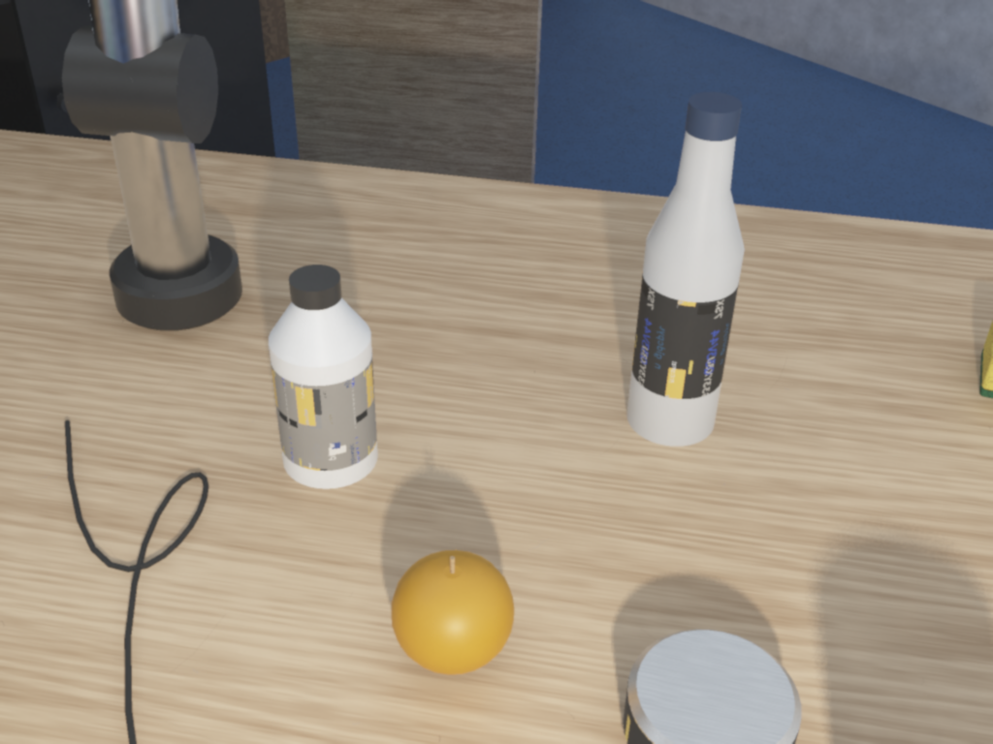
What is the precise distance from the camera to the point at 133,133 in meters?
0.782

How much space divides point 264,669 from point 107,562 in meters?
0.126

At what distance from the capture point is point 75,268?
3.047ft

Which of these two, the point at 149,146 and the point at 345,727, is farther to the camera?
the point at 149,146

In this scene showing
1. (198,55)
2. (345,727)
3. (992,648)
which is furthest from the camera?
(198,55)

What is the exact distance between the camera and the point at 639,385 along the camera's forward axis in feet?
2.473

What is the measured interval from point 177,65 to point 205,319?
19.6 centimetres

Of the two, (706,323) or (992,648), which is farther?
(706,323)

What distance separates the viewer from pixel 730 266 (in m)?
0.688

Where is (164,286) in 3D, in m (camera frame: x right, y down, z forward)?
(-0.245, -0.063, 0.846)

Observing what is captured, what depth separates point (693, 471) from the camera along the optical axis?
2.444 ft

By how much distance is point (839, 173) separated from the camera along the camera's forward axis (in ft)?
9.142

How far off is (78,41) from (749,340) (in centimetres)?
52.0

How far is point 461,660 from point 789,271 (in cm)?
50.4

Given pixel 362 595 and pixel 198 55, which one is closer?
pixel 362 595

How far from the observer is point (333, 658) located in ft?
2.026

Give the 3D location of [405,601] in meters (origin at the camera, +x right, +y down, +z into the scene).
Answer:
(-0.046, 0.117, 0.586)

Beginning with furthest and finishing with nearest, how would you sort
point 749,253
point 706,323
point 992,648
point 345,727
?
point 749,253 > point 706,323 > point 992,648 > point 345,727

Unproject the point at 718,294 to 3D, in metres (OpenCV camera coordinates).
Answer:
(0.135, -0.047, 0.696)

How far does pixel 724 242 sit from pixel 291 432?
0.287 metres

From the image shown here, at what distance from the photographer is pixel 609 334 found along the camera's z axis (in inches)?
34.18

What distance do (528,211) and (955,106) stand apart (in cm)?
245.9

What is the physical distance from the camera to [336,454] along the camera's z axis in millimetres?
710
